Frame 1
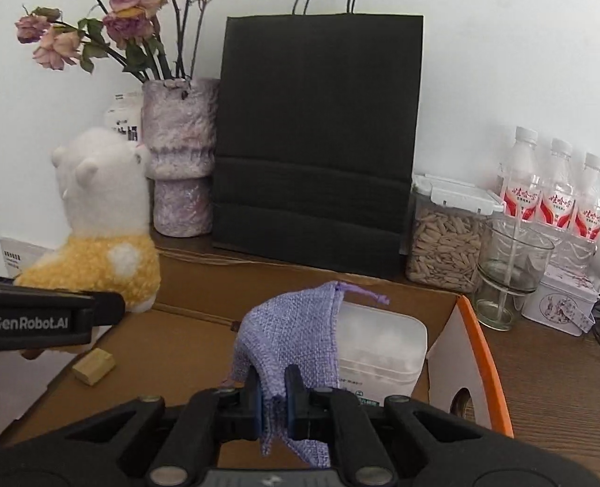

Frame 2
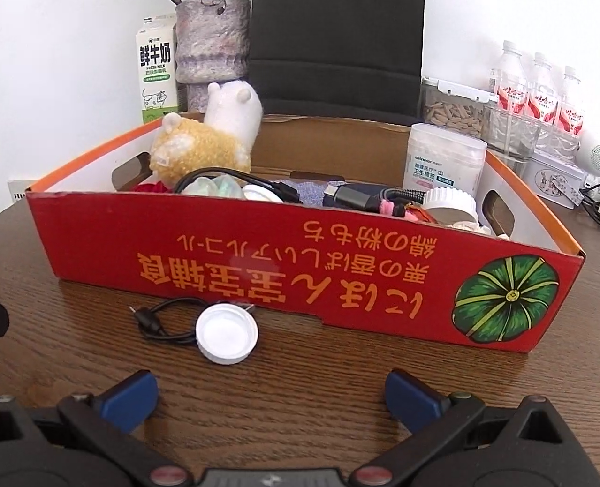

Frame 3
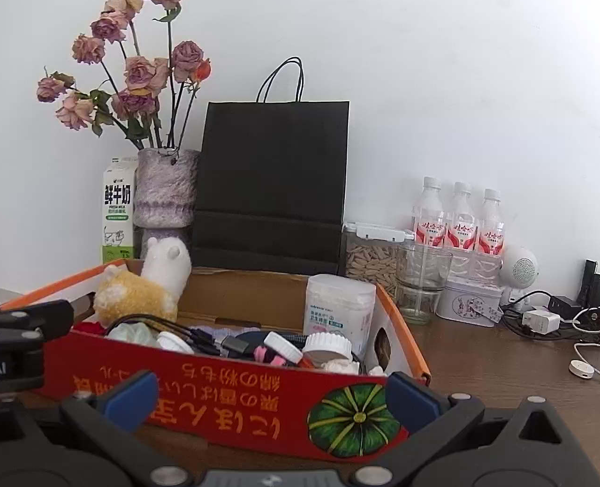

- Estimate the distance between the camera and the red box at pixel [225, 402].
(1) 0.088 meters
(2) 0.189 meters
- 2
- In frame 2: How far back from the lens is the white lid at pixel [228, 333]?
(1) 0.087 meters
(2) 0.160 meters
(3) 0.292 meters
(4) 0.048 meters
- 2
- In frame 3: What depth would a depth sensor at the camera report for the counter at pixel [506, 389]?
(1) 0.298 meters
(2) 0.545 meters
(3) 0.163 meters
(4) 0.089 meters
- 1
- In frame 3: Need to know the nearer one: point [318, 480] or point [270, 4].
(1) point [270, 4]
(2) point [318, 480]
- 2
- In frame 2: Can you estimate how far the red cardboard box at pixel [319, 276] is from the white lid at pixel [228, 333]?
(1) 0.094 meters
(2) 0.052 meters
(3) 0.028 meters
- 2
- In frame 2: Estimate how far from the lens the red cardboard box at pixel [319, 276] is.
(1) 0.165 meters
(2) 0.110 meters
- 1
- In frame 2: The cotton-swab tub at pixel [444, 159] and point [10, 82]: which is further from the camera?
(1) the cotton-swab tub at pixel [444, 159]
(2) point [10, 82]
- 2
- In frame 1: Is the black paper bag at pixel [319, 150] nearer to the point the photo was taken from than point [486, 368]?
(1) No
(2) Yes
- 1
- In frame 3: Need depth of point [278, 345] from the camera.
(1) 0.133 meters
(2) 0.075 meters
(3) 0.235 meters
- 3
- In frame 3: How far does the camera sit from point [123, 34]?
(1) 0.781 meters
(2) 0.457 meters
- 2
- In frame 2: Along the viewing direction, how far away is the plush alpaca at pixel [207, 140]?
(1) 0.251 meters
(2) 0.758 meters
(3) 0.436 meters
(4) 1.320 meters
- 1
